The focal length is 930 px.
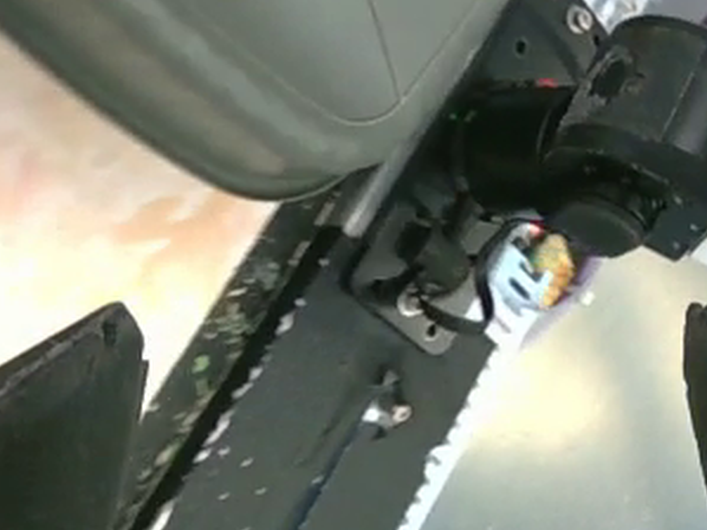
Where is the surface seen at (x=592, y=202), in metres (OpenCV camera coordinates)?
(0.088, -0.023, 0.335)

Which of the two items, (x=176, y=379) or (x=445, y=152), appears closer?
(x=176, y=379)

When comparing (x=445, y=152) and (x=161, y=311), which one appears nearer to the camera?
(x=161, y=311)

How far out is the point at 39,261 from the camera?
1.110ft

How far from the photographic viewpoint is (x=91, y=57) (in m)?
0.304

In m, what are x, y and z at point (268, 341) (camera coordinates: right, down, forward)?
(-0.035, 0.032, 0.397)

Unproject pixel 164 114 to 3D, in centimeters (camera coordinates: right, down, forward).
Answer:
(-6.5, -5.2, 32.0)

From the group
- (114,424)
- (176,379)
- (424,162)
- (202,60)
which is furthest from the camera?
(424,162)

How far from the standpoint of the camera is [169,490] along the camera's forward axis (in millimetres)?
383

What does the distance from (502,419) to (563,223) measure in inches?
6.31

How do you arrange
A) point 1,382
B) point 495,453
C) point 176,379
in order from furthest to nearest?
point 495,453
point 176,379
point 1,382

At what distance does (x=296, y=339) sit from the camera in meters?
0.403

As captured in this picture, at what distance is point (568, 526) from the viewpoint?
0.522 metres

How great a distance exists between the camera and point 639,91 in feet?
1.084

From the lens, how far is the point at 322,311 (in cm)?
40.8

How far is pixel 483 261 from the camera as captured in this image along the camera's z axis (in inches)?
17.58

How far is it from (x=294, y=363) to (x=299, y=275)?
38 mm

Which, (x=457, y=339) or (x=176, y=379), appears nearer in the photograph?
(x=176, y=379)

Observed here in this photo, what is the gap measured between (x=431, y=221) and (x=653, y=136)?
129 millimetres

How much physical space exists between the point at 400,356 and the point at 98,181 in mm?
164

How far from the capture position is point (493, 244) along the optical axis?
1.474 ft

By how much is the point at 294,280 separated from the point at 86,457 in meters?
0.278

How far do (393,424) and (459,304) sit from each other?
0.065m
